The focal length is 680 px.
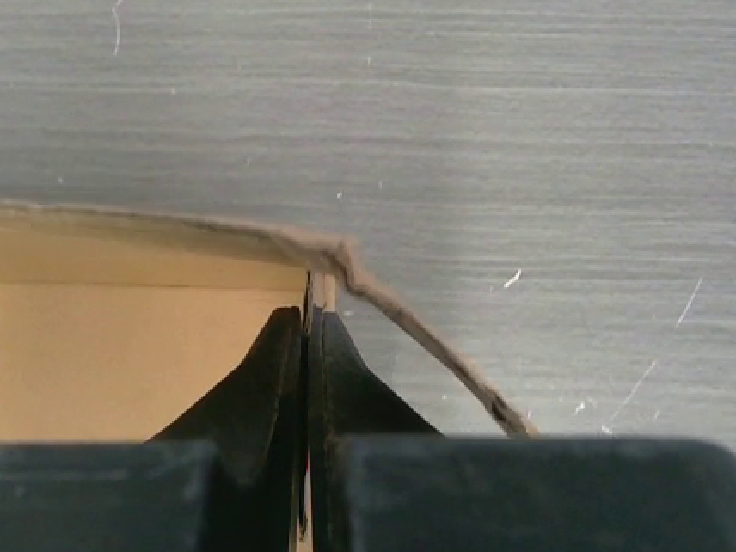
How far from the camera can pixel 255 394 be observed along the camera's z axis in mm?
96

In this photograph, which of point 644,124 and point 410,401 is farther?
point 644,124

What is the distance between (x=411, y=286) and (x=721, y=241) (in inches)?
6.56

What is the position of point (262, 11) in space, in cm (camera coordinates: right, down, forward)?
(-6.1, -15.3, 37.8)

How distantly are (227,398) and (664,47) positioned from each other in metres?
0.377

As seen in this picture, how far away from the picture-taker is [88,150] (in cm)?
36.1

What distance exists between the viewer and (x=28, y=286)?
34.6 cm

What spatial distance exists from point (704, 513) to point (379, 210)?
0.334m

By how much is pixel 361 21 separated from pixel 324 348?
30.7 centimetres

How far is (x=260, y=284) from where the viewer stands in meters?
0.350

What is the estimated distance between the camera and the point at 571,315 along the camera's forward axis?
14.28 inches

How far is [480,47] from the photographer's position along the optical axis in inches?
15.04

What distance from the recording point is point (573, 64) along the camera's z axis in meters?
0.383

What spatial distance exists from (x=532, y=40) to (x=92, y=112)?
25.2 cm

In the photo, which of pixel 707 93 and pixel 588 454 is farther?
pixel 707 93

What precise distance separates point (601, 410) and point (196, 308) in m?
0.213

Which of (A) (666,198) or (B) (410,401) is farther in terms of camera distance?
(A) (666,198)

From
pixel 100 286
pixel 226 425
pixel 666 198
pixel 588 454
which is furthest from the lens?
pixel 666 198

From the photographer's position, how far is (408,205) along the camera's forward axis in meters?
0.366

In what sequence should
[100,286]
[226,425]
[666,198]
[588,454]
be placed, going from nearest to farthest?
[588,454], [226,425], [100,286], [666,198]

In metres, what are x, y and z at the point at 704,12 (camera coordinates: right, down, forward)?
(0.192, -0.151, 0.393)

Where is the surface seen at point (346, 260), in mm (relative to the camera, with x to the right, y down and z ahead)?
(-12, -8, 358)

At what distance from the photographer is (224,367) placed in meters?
0.346
